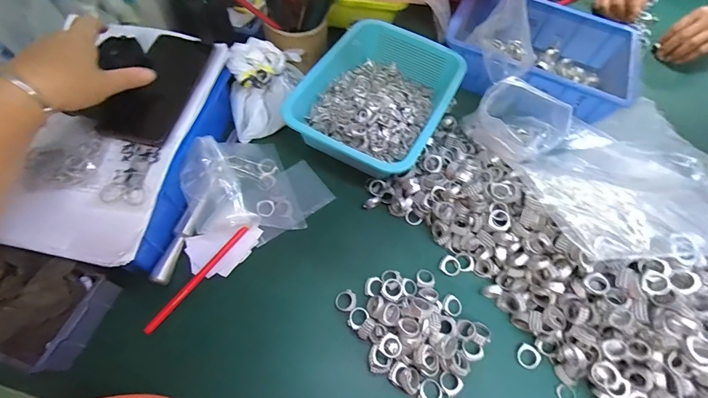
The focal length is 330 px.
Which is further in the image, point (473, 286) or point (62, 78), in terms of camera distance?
point (473, 286)

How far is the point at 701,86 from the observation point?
26.10 inches

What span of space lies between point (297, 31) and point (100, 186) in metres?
0.34

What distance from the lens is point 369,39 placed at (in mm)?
549

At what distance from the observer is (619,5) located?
2.233ft

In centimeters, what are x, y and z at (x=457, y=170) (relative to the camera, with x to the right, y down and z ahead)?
(13.3, -3.7, 42.9)

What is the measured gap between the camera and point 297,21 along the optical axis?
49.6cm

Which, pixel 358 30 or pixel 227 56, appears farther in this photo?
pixel 358 30

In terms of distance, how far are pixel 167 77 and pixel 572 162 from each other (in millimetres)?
565

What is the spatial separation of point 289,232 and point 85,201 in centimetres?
21.5

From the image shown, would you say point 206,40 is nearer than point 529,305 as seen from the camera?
No

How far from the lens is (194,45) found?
1.425 feet

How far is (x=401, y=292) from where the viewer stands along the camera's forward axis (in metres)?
0.39

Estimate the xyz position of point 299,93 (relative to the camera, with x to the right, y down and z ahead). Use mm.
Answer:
(-75, -145, 460)

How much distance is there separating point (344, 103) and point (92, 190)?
0.30 metres

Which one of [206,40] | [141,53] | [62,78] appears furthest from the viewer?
[206,40]

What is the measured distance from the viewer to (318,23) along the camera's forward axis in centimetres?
49.5

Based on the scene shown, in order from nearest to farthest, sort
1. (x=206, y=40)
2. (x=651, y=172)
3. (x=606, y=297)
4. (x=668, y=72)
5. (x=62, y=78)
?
(x=62, y=78) < (x=606, y=297) < (x=206, y=40) < (x=651, y=172) < (x=668, y=72)

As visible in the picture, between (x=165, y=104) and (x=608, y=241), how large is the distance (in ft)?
1.70

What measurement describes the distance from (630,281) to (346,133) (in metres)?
0.35

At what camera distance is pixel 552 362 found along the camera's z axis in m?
0.37

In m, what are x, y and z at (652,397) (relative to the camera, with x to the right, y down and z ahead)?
(0.295, 0.196, 0.329)

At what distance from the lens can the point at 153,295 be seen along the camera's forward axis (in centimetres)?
37.5
